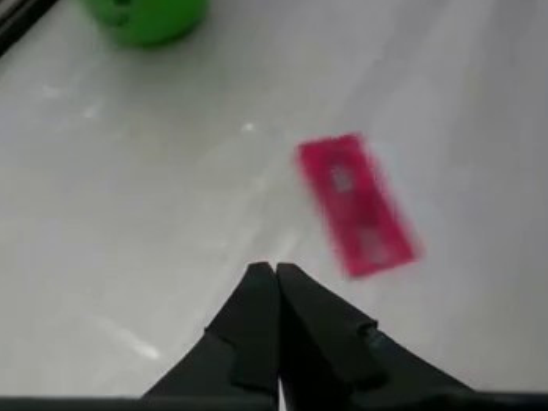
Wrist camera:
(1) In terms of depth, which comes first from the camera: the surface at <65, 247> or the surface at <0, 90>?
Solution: The surface at <65, 247>.
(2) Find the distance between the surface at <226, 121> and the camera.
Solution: Approx. 418 millimetres.
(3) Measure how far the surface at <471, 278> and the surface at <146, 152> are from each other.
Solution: Approx. 257 millimetres.
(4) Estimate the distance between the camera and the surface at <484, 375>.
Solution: Approx. 329 millimetres.
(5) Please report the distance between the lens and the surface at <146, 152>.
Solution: Approx. 404 millimetres.
